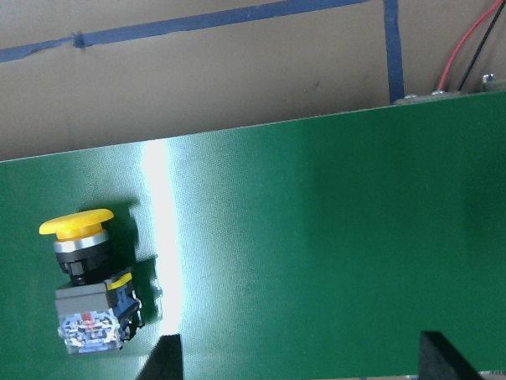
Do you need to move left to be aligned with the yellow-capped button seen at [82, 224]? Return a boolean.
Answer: true
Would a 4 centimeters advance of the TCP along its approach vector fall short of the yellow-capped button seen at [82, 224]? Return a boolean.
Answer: true
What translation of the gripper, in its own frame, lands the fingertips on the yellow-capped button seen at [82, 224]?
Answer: left 11.8 centimeters / up 3.8 centimeters / forward 6.5 centimeters
